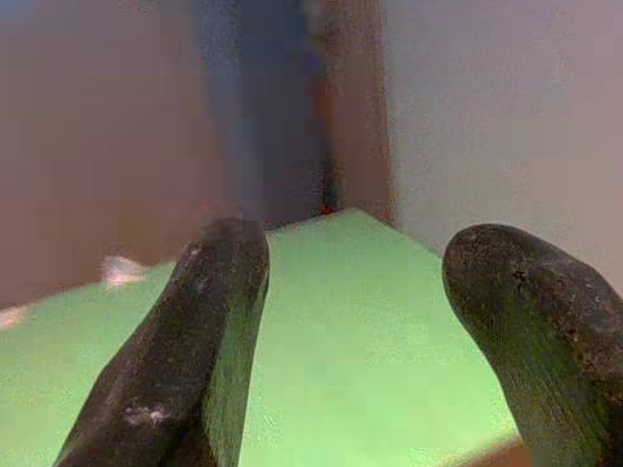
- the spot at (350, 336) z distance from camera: 0.52 meters.
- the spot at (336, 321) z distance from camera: 0.55 meters.
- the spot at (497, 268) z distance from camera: 0.08 meters.
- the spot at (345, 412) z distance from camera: 0.43 meters.
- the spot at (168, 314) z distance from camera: 0.07 meters.
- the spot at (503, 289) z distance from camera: 0.08 meters.
